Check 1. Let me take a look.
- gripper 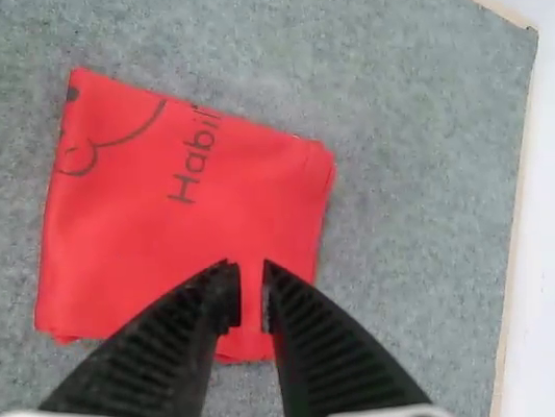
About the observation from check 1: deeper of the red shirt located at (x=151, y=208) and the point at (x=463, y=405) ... the point at (x=463, y=405)
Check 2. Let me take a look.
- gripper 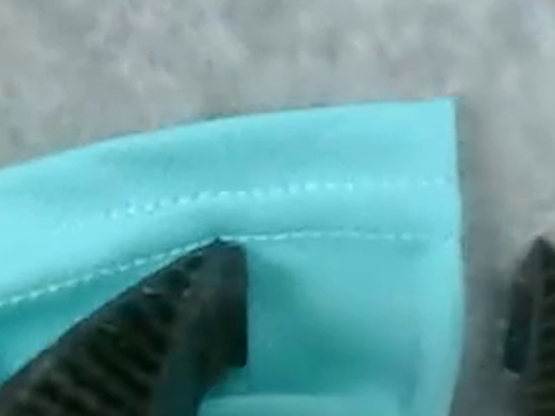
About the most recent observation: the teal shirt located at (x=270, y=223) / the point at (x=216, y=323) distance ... 1.5 cm
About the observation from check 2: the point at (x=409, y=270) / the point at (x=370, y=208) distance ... 1.0 cm
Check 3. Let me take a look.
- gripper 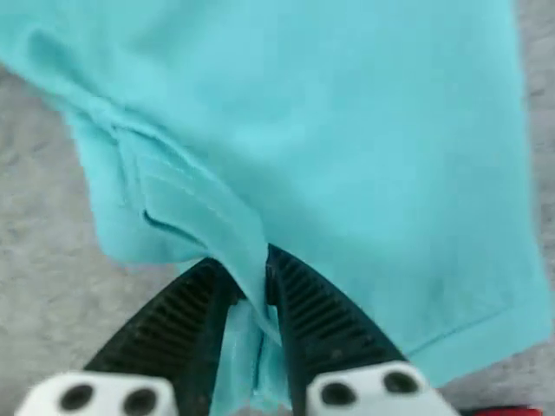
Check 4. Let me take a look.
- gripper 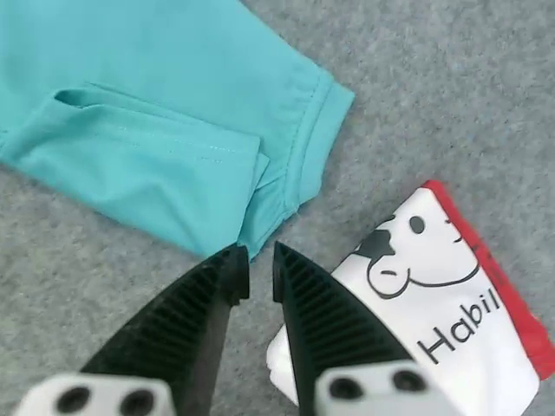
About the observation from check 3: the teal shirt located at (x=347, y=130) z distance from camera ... 13.5 cm
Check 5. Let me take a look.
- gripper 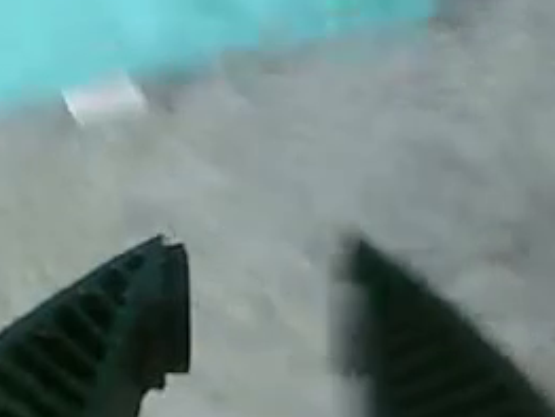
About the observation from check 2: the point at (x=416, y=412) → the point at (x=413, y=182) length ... 3.2 cm
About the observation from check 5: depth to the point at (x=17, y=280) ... 21.0 cm
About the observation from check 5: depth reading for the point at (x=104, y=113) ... 18.1 cm
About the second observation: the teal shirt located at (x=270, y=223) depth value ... 11.7 cm
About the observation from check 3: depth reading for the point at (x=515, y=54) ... 12.6 cm
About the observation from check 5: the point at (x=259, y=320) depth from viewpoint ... 21.5 cm
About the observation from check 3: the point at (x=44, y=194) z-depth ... 15.7 cm
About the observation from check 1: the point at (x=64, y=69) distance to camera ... 27.9 cm
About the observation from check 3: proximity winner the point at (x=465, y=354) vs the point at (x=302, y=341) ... the point at (x=302, y=341)
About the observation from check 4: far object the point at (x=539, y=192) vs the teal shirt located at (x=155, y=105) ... the point at (x=539, y=192)
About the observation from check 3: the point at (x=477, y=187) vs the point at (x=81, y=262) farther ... the point at (x=81, y=262)
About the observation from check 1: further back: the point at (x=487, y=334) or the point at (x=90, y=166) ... the point at (x=487, y=334)
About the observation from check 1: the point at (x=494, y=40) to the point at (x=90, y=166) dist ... 37.3 cm
